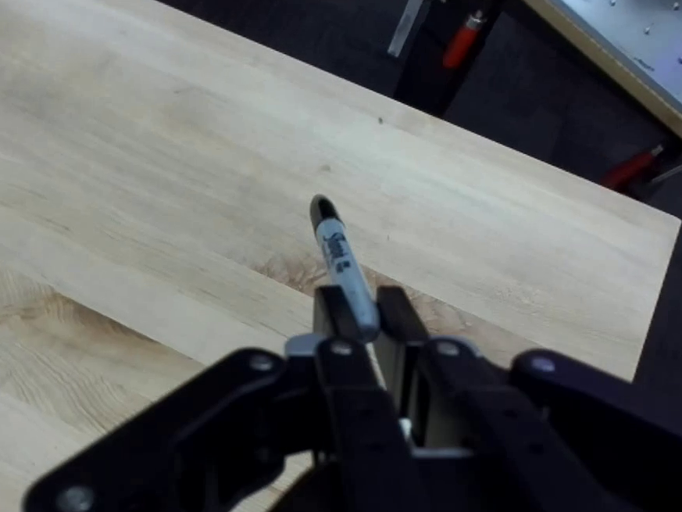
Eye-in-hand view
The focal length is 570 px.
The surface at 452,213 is 0 mm above the table.
